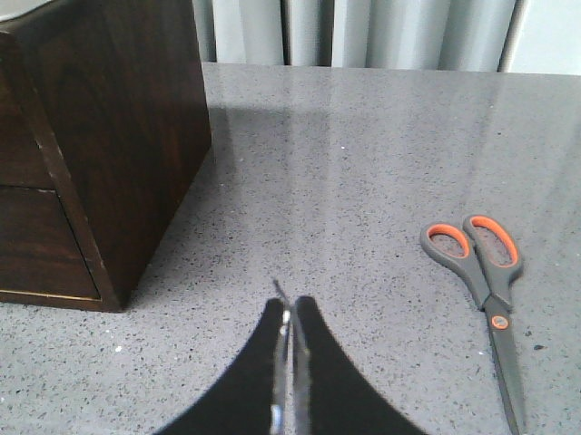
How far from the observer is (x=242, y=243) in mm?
396

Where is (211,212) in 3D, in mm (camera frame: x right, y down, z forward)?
(-74, 5, 429)

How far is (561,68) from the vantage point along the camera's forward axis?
25.82 inches

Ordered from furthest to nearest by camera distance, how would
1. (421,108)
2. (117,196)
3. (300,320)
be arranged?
(421,108)
(117,196)
(300,320)

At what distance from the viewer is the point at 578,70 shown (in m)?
0.652

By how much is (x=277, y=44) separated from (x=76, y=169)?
50.8cm

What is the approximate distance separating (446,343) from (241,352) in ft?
0.886

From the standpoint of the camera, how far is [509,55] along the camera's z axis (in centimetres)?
66.7

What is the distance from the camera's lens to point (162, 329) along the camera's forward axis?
0.327 m

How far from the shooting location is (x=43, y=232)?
0.290 meters

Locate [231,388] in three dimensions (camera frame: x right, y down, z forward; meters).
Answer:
(-0.009, 0.029, 0.071)

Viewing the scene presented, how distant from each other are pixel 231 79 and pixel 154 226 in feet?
1.183

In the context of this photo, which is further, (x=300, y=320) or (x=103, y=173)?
(x=103, y=173)

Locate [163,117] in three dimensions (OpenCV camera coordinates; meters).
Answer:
(-0.105, -0.076, 0.380)

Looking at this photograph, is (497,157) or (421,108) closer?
(497,157)

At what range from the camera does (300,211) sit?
43.0 cm

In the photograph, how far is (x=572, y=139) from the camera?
522 mm

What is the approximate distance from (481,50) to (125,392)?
2.132 feet

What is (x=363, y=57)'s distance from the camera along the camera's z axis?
2.315ft

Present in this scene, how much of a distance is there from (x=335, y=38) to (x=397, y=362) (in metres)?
0.523

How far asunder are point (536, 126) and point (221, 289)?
0.434m

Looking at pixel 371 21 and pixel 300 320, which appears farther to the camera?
pixel 371 21

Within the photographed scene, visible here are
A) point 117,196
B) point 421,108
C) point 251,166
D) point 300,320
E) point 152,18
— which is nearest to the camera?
point 300,320
